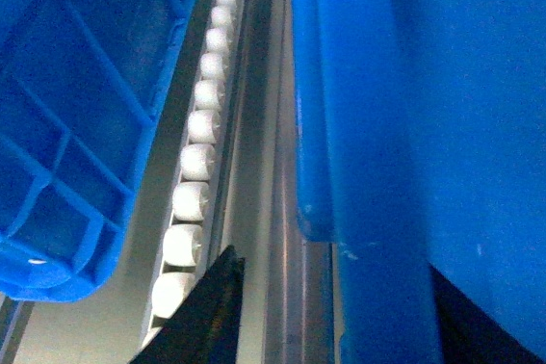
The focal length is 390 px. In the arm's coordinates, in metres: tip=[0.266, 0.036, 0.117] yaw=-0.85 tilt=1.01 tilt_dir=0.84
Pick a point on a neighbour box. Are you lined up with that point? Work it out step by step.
Neighbour box: pixel (62, 109)
Where the gripper would land if lowered straight down: (314, 262)
Error right in the picture ~ -0.138 m
Error up in the picture ~ 0.105 m
Picture right, in the arm's axes = (cos(yaw), sin(yaw)) = (cos(-0.85), sin(-0.85)) = (0.660, -0.751)
Picture up, in the arm's axes = (-sin(yaw), cos(yaw)) = (0.751, 0.660)
Move = error right * picture right + error up * picture up = -0.138 * (0.660, -0.751) + 0.105 * (0.751, 0.660) = (-0.012, 0.173) m
New position = tip + move = (0.266, 0.036) + (-0.012, 0.173) = (0.254, 0.209) m
Distance to move = sqrt((-0.012)**2 + 0.173**2) = 0.173 m
Lined up (within 0.02 m)? 0.173 >= 0.02, so no
